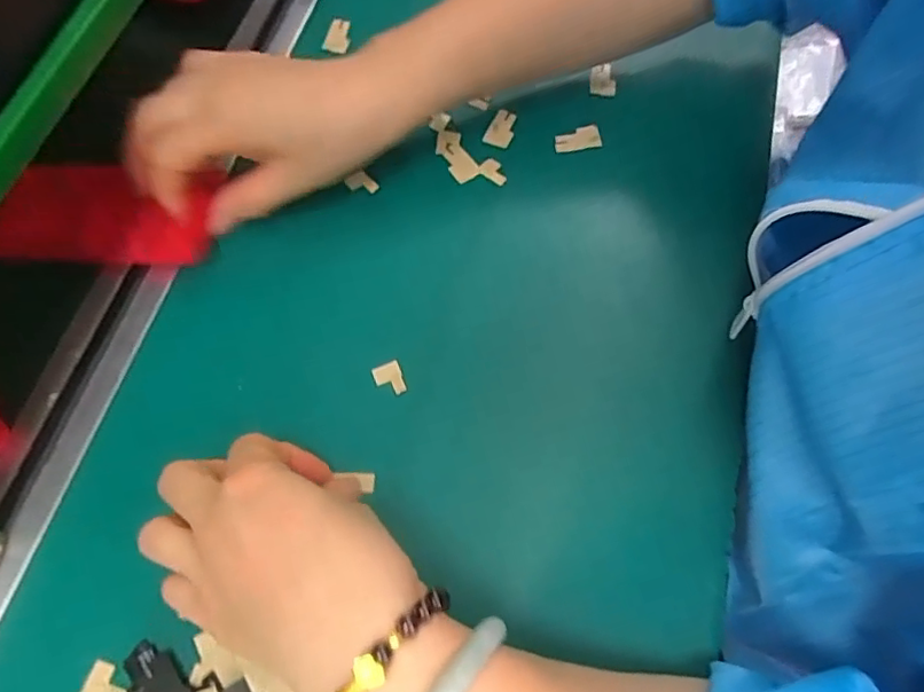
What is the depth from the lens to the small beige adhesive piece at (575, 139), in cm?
38.9
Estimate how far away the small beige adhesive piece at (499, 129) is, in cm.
39.1
